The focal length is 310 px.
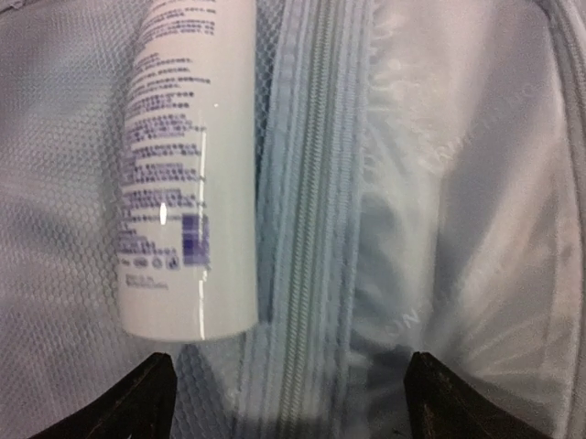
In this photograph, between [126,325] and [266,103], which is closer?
[126,325]

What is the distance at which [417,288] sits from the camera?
0.090 meters

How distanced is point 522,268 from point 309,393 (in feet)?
0.251

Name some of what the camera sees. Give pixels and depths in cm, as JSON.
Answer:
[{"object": "zip", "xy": [311, 230], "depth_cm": 10.1}]

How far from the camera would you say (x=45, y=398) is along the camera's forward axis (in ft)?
0.277

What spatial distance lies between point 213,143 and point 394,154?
0.058 meters

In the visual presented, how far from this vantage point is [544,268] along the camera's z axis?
0.070m

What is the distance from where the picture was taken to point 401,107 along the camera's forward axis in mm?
100

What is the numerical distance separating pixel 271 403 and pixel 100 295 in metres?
0.072

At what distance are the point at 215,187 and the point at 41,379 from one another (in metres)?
0.110

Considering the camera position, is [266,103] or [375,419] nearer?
[375,419]

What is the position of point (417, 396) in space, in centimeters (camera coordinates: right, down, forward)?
(4.0, 5.7, 8.1)

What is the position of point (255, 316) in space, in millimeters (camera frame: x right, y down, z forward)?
(-10, 30, 89)

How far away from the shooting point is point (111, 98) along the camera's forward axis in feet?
0.372

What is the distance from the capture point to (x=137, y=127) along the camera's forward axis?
80mm

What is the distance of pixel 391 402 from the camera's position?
0.087m

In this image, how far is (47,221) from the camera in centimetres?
10.4
